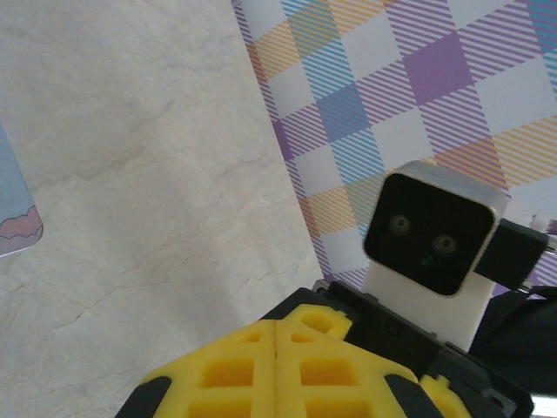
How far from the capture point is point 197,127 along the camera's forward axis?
1.655 feet

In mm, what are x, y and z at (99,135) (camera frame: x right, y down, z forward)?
(-193, -83, 377)

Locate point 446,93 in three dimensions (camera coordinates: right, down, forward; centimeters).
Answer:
(28.7, -19.4, 56.5)

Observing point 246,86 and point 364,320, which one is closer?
point 364,320

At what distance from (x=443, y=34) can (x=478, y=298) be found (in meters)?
0.559

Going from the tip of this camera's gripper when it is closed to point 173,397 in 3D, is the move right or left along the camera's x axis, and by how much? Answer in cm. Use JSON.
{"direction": "left", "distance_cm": 1.8}

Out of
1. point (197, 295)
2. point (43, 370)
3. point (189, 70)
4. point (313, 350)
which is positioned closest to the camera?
point (313, 350)

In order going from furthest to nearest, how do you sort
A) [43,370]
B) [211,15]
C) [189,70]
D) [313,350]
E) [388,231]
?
[211,15] > [189,70] > [43,370] > [388,231] > [313,350]

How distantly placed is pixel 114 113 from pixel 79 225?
144 mm

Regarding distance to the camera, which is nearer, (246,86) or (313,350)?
(313,350)

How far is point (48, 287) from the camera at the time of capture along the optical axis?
0.986 feet

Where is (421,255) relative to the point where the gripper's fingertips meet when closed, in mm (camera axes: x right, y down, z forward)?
(58, -17, 43)

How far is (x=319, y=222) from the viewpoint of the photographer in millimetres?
737

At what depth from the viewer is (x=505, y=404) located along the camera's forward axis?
12.9cm

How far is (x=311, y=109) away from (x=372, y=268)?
587 millimetres

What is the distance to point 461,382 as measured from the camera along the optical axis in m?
0.119

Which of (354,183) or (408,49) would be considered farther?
(354,183)

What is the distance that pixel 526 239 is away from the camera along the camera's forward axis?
12.3 cm

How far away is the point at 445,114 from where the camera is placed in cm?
57.1

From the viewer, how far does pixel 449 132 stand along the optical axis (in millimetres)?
574

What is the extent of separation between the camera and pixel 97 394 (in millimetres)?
309

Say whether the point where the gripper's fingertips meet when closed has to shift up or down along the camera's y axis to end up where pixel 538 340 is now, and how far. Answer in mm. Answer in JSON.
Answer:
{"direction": "down", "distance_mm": 33}

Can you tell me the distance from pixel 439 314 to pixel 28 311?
12.35 inches

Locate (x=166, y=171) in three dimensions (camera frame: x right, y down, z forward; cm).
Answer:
(-13.7, -4.9, 43.9)

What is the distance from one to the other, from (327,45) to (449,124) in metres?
0.270

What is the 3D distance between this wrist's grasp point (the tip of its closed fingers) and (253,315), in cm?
42.2

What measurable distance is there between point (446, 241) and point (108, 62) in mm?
430
